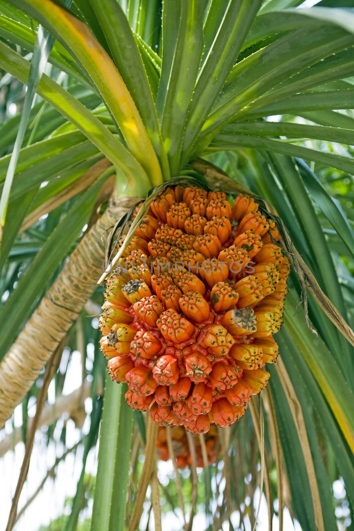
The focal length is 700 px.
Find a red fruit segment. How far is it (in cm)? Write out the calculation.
Pixel: (175, 326)
Edges: (160, 316), (190, 337)
Span in pixels = √((190 − 160)² + (337 − 316)²) = 37 px
True span ≈ 3.8 cm
Depth = focal length × true span / span in pixels = 700 × 3.8 / 37 = 71.9 cm
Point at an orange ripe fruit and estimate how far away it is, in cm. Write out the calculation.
Pixel: (226, 413)
Edges: (211, 413), (244, 413)
Span in pixels = 244 − 211 = 33 px
True span ≈ 3.5 cm
Depth = focal length × true span / span in pixels = 700 × 3.5 / 33 = 74.2 cm
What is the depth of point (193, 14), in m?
0.705
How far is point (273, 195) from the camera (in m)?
0.997
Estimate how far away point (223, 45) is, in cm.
73.1
